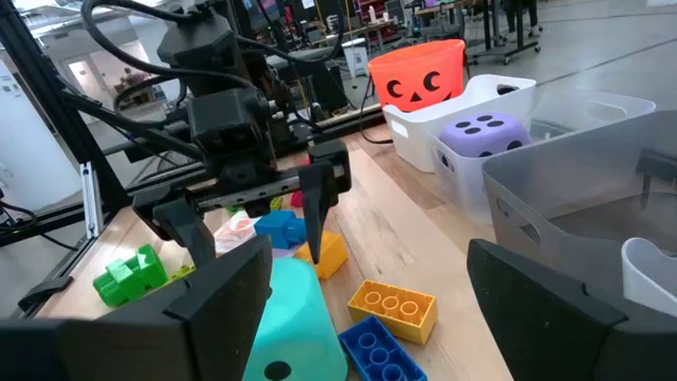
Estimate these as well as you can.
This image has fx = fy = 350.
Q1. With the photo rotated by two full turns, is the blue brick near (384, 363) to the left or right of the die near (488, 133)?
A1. left

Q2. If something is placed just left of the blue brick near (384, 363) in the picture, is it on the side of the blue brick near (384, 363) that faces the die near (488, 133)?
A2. no

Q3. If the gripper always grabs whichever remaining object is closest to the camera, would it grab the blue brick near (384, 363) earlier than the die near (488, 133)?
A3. yes

